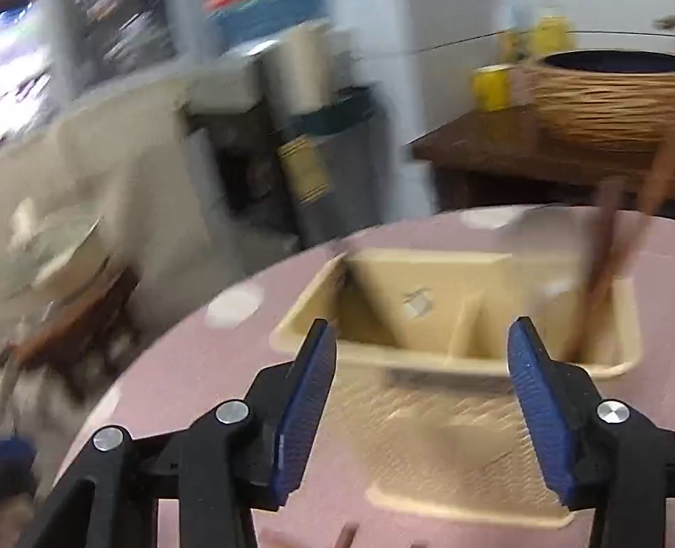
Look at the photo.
| depth to the spot at pixel (333, 114) | 81.4 cm |
| the spot at pixel (158, 257) or the spot at pixel (583, 462) in front | The spot at pixel (583, 462) |
| the spot at pixel (81, 74) / the spot at pixel (583, 462) distance | 116.7 cm |
| the spot at pixel (184, 95) compared to the spot at pixel (565, 420), nearer | The spot at pixel (565, 420) |
| the spot at pixel (300, 206) z-depth | 96.0 cm |
| camera depth of the spot at pixel (81, 74) | 86.3 cm |
